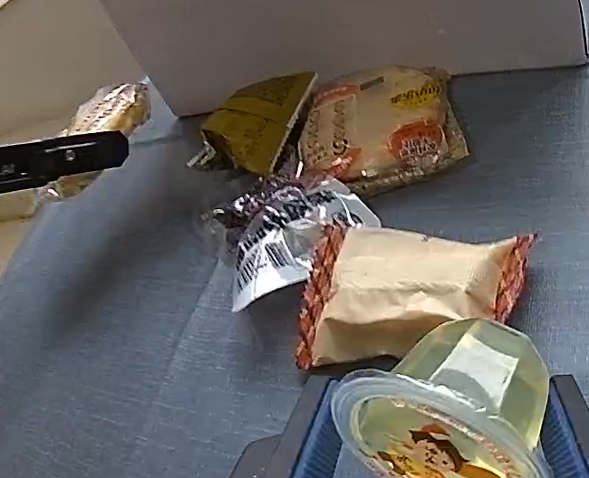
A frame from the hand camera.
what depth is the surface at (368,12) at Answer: It's 26.7 cm away.
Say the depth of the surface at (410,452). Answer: That's 10.2 cm.
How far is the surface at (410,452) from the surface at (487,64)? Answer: My estimate is 22.1 cm.
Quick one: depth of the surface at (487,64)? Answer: Depth: 26.3 cm.
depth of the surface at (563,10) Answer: Approximately 22.2 cm.
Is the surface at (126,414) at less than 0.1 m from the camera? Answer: No.
